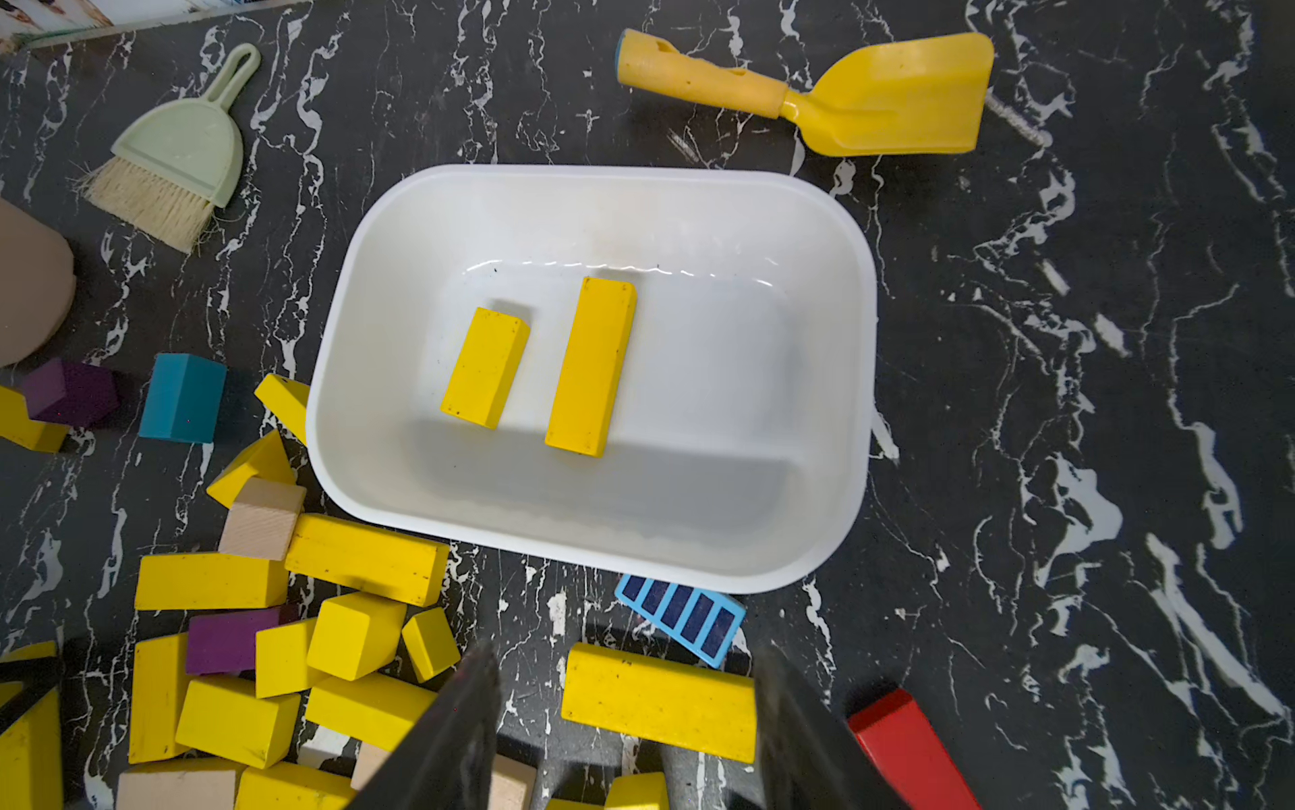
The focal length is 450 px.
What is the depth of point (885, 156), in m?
0.26
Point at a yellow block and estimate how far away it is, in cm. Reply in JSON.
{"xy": [641, 696], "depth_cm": 21.2}
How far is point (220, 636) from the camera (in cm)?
25.6
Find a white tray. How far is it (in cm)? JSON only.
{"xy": [722, 493], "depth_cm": 23.4}
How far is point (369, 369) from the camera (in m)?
0.24
